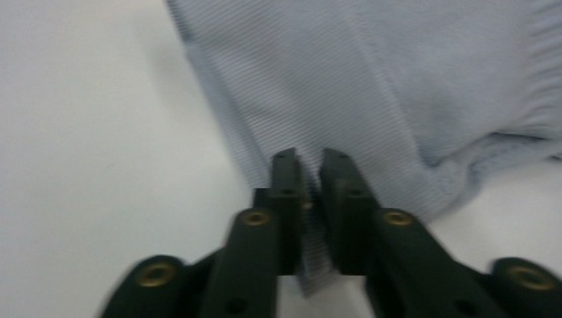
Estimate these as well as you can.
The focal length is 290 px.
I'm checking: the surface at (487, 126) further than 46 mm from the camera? Yes.
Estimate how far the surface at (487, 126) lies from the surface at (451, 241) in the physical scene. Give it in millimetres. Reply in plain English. Somewhere around 48 mm.
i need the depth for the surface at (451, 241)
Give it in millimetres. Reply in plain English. Maybe 116 mm.
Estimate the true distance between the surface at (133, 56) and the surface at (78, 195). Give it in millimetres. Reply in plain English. Estimated: 73 mm.
